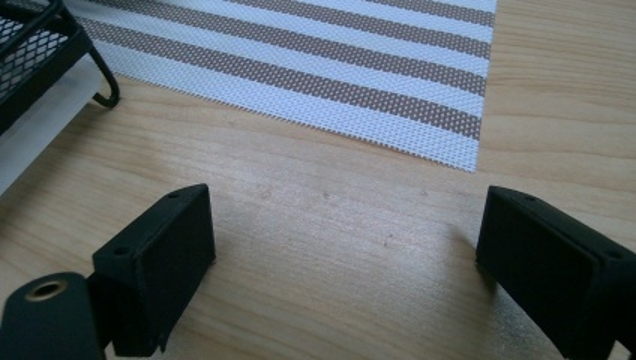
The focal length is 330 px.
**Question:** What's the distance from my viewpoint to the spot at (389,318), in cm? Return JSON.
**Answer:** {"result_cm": 9.2}

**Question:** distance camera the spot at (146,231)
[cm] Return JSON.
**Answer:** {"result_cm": 6.4}

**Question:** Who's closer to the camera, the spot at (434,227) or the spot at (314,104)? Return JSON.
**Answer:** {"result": "spot at (434,227)"}

